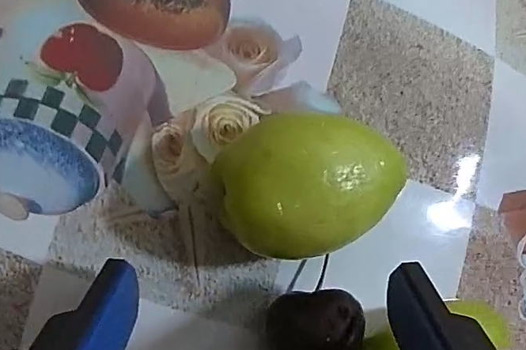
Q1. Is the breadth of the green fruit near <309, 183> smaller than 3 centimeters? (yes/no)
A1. no

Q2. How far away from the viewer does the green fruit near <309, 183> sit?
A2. 0.117 meters

